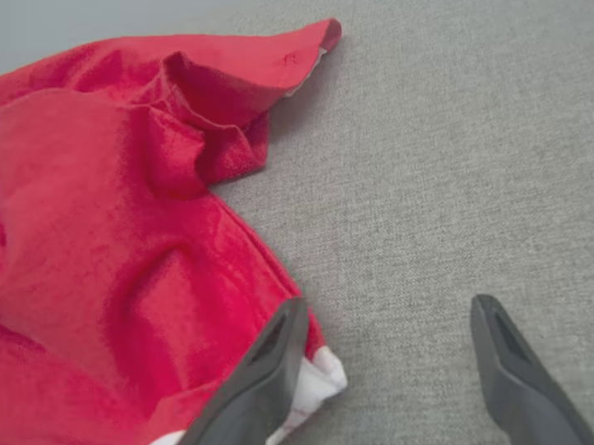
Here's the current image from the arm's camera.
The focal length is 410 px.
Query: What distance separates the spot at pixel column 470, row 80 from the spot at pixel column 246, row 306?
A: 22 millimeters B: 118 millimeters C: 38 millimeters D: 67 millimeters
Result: B
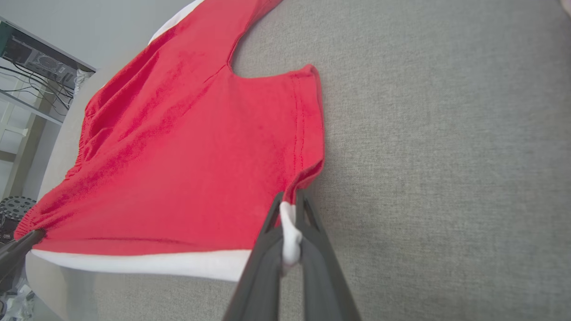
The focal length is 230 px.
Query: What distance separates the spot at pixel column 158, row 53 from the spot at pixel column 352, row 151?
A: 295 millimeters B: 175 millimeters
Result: A
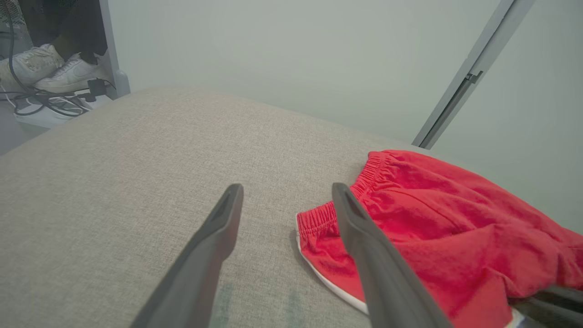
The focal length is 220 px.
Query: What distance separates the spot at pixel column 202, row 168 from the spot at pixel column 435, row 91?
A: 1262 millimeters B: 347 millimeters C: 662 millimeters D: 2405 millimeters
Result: C
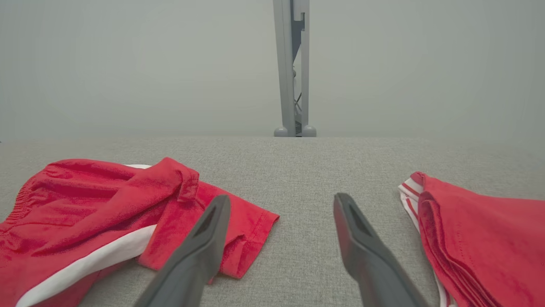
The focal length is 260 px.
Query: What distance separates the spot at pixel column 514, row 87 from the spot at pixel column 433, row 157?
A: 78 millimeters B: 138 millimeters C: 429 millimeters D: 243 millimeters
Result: C
